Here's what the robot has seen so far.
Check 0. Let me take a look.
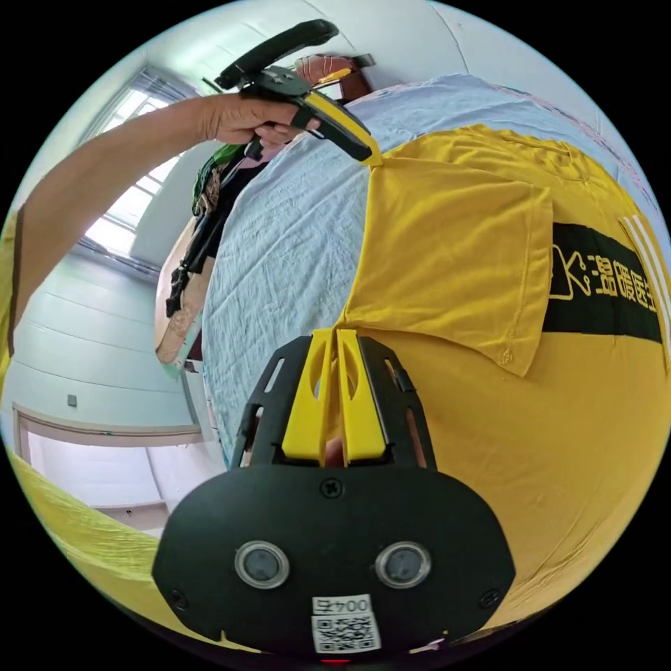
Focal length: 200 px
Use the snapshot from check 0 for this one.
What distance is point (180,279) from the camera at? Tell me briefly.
Around 122.3 cm.
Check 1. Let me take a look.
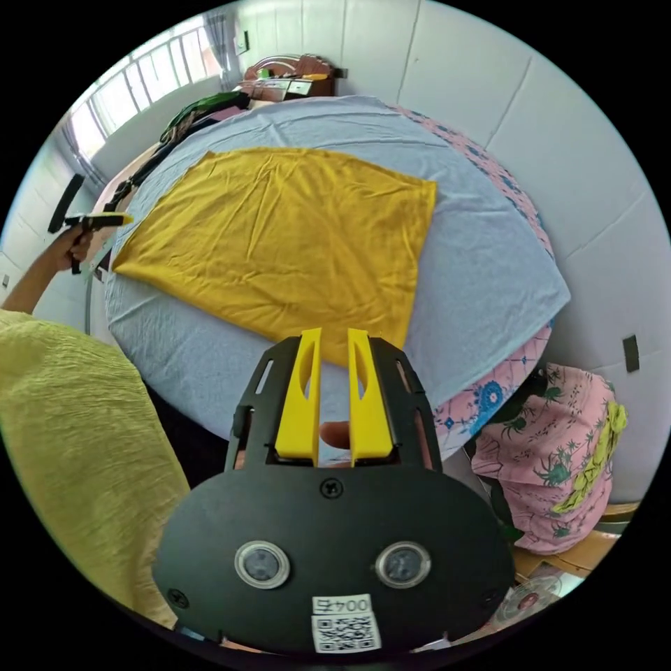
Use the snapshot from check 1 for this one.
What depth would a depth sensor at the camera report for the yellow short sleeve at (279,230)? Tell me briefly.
About 27.5 cm.
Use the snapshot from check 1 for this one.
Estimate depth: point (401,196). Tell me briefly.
Looks like 29.4 cm.
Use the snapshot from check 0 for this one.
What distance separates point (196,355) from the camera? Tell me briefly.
The depth is 162.5 cm.
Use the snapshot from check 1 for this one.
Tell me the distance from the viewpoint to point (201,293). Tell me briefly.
I'd estimate 24.6 cm.
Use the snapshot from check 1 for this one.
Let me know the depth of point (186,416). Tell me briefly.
Somewhere near 21.7 cm.
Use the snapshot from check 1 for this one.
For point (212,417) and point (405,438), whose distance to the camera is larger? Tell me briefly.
My answer is point (212,417).
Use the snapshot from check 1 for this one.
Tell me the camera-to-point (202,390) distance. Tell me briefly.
Maybe 22.3 cm.
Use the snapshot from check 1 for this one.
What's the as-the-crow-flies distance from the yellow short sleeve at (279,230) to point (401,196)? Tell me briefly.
I get 23.1 cm.
